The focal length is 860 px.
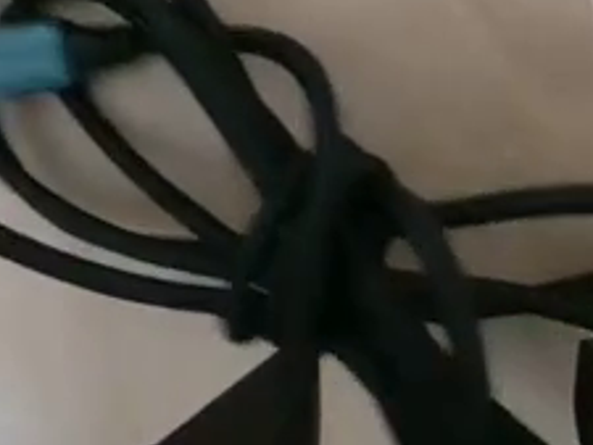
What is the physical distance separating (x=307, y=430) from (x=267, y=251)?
0.129ft

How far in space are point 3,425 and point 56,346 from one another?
0.078ft

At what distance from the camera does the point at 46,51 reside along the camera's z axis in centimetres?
14.3

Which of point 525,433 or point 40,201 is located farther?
point 40,201

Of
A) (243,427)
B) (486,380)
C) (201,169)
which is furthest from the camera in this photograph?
(201,169)

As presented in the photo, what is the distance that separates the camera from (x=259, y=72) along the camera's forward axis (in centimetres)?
14.3

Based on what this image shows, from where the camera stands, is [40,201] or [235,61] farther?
[40,201]

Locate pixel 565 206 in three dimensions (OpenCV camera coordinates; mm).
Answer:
(41, -2, 128)

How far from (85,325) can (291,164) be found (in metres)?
0.065

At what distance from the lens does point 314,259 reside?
0.388ft

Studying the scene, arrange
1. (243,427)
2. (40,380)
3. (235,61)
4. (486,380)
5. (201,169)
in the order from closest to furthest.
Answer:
(243,427), (486,380), (235,61), (201,169), (40,380)

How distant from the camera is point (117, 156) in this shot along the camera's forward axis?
0.151 meters

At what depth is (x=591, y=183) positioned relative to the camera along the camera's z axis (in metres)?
0.130

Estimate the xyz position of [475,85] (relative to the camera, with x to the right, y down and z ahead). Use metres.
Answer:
(0.029, -0.022, 0.134)

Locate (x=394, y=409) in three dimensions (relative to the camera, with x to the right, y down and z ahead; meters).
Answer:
(0.013, 0.025, 0.114)

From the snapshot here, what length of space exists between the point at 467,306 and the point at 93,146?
0.264ft

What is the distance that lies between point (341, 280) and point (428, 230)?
0.047 feet

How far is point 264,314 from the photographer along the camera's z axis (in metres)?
0.127

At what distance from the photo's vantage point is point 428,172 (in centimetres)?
13.9

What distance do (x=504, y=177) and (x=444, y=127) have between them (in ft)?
0.041

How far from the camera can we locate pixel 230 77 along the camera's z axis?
12.9cm

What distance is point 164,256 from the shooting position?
149 mm
